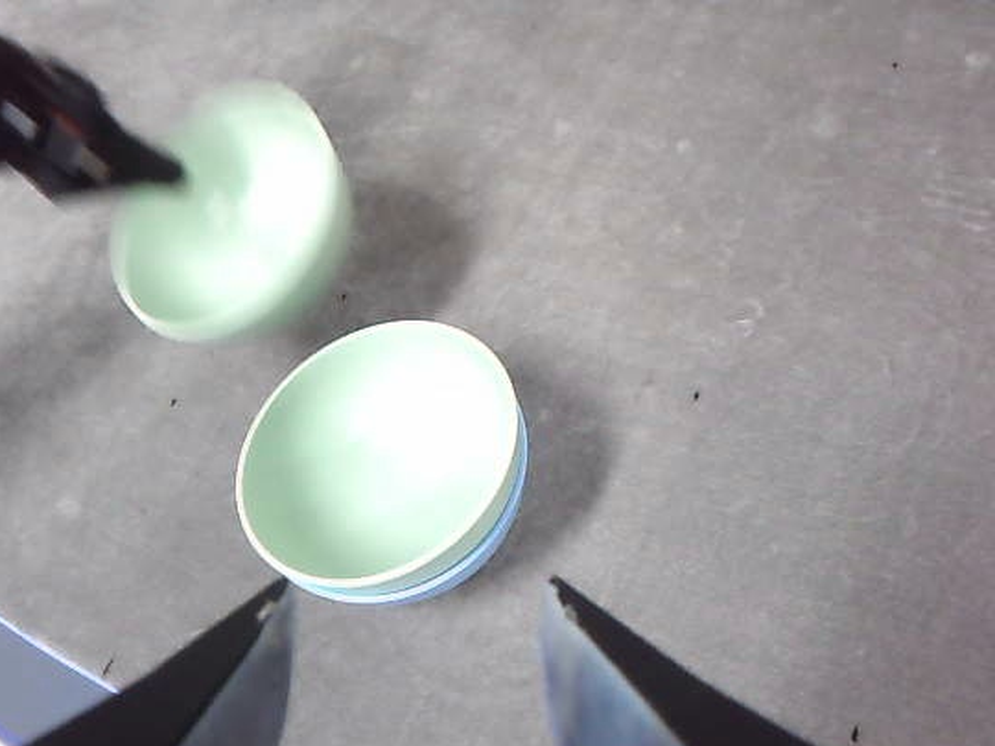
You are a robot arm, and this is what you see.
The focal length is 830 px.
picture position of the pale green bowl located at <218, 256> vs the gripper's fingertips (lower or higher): Higher.
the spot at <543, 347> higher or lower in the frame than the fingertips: Higher.
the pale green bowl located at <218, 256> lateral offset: Left: 11.7 cm.
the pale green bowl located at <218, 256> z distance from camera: 48.8 cm.
